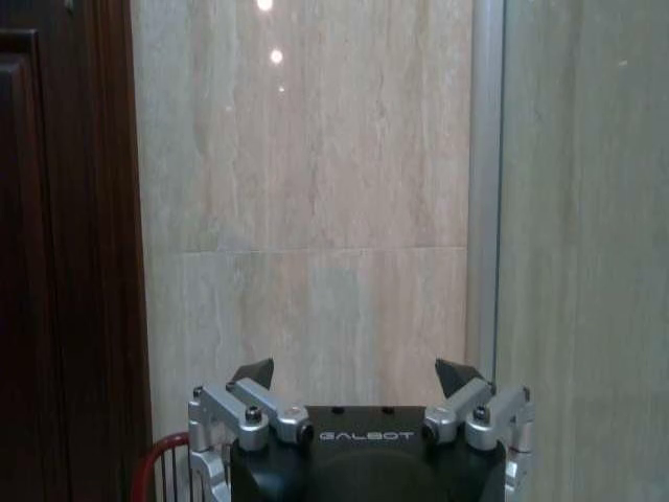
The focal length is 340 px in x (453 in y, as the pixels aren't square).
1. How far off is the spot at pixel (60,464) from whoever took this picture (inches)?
Around 22.8 inches
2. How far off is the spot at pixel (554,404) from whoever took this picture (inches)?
Around 21.1 inches
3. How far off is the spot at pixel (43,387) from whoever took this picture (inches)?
Around 22.3 inches
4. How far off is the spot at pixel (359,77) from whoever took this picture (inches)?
Around 18.5 inches
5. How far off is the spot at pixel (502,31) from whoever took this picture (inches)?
Around 17.4 inches
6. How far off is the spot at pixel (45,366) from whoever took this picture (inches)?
Around 22.2 inches
